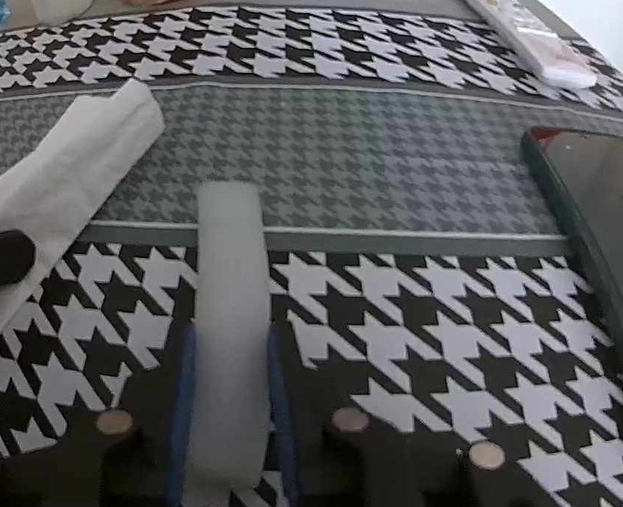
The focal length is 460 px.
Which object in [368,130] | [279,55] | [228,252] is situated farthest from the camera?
[279,55]

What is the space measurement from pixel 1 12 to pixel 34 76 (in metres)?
0.181

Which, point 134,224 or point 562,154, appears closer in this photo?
point 134,224

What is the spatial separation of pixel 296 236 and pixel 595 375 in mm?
119

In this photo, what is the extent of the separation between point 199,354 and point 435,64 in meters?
0.226

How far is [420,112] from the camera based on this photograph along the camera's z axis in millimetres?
219

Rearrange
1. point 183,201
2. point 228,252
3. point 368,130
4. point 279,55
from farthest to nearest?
point 279,55 > point 368,130 > point 183,201 > point 228,252

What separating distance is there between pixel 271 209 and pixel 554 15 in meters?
0.393

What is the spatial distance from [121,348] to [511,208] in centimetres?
15.7

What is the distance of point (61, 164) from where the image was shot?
142 millimetres

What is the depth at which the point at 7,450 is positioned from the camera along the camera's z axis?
100 millimetres

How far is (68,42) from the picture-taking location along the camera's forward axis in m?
0.271

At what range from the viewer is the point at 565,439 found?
0.378 ft

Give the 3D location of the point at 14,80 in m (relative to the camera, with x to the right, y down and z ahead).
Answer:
(-0.192, -0.113, 0.236)

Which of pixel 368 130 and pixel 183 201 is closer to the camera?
pixel 183 201

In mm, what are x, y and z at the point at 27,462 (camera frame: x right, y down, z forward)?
(-48, 39, 63)

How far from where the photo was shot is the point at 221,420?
0.106 metres

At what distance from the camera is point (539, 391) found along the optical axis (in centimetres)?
12.6

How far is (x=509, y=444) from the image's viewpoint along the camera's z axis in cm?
11.5

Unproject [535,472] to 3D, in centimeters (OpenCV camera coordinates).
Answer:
(6.7, 6.3, 10.9)

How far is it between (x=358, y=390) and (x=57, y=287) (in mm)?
105

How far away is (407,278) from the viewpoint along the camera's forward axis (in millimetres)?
152

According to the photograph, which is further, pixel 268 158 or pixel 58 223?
pixel 268 158
